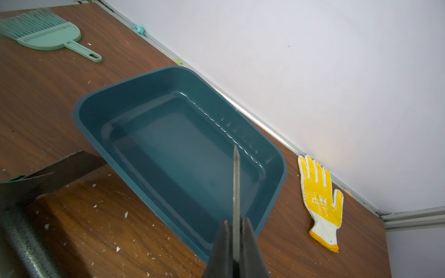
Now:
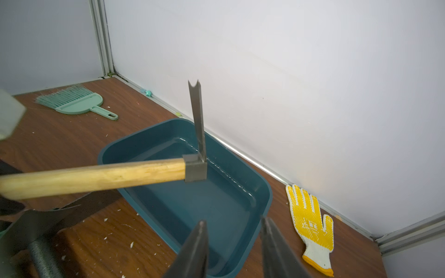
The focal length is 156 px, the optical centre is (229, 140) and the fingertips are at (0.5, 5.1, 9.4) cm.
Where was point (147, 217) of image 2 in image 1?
[138, 189]
